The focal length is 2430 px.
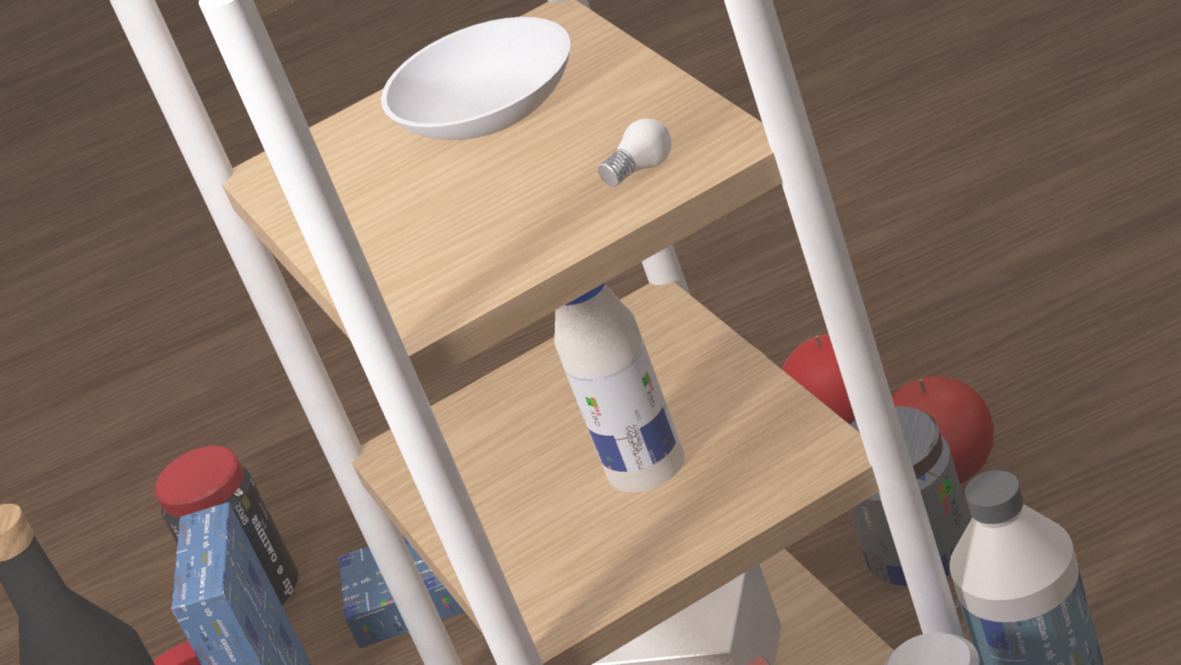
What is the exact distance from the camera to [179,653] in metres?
1.688

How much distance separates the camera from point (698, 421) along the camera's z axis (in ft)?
4.535

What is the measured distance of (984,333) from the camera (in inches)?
68.49

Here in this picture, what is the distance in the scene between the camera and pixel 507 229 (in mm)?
1211

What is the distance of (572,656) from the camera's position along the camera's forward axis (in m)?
1.263

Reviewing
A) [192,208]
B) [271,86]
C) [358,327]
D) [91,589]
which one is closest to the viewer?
[271,86]

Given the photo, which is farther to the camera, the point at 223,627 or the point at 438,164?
the point at 223,627

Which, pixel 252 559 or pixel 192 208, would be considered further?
pixel 192 208

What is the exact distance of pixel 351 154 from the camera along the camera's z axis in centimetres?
132.6

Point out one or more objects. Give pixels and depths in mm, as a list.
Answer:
- bowl (478, 78): 1339 mm
- bulb (637, 151): 1199 mm

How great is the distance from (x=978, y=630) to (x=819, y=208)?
0.995 ft

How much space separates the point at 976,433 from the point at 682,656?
0.915 feet

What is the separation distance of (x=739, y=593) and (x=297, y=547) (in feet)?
1.478

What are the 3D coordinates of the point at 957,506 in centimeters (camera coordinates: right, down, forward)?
(23.1, 10.9, 152.9)

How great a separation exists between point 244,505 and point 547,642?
472mm

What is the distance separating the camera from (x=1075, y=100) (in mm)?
1949

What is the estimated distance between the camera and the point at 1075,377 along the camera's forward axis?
1.669 meters

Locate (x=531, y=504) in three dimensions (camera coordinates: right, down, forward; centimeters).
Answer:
(-3.3, 9.6, 136.8)
